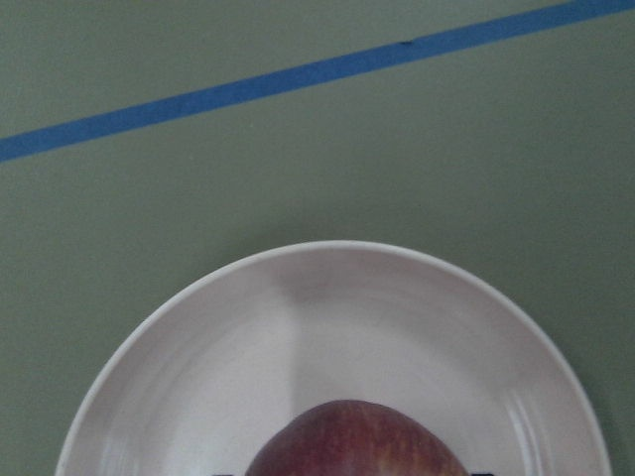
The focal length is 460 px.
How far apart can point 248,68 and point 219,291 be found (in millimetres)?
100

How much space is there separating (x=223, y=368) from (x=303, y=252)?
57 mm

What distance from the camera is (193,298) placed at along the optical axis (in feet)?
0.554

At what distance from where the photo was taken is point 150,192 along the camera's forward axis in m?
0.197

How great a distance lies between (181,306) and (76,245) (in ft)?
0.205

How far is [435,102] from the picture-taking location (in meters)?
0.203

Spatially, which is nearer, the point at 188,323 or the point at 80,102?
the point at 188,323

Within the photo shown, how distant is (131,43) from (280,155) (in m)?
0.083

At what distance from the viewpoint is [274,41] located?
0.669 ft

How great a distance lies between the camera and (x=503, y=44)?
0.206m

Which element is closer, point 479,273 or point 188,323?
point 188,323

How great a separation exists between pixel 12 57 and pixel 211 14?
0.295 ft

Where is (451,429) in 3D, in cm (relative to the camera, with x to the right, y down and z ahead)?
(5.3, 7.5, 18.2)

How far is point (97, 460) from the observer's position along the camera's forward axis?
0.554 ft

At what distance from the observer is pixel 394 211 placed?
0.198m

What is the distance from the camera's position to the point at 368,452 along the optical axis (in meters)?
0.138

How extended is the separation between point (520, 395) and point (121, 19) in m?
0.230

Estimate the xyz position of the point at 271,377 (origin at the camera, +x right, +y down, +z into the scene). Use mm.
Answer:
(-18, 54, 182)

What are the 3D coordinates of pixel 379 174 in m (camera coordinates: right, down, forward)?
(0.027, -0.029, 0.199)

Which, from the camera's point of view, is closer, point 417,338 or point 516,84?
point 417,338

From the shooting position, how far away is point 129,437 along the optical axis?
174mm
